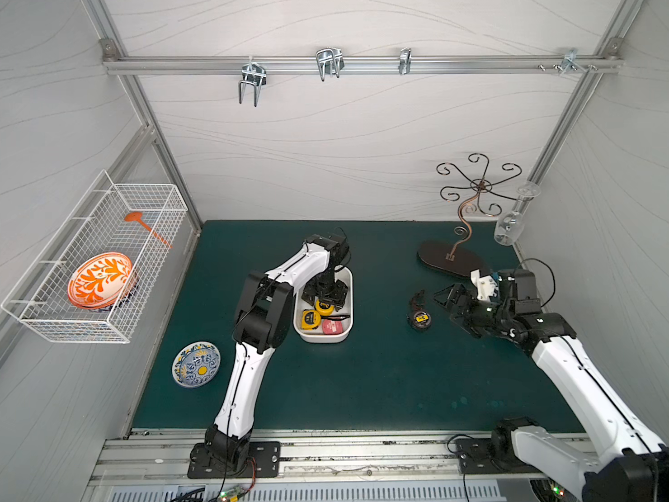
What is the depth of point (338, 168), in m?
1.094
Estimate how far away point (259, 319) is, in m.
0.610
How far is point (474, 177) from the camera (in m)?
0.915
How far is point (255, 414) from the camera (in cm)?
67.8
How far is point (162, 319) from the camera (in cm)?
102.8
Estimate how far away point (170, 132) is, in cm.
97.2
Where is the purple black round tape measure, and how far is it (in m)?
(422, 318), 0.944 m
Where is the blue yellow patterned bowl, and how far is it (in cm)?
(199, 362), 88.5 cm
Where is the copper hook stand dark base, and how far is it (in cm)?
(457, 257), 110.9 cm
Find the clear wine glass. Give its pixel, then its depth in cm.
(508, 226), 90.5 cm
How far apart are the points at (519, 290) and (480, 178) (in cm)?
40.0
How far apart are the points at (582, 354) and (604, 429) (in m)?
0.114
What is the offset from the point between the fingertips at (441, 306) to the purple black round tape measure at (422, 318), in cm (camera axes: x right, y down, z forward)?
-1.4, 5.7, 13.8
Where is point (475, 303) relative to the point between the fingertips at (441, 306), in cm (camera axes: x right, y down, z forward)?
4.4, -2.2, -9.3
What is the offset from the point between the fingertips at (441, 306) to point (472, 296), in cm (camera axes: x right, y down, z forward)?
3.8, -3.7, -9.5
